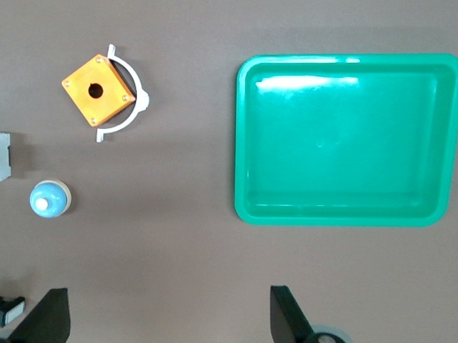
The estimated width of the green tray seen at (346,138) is 13 inches.
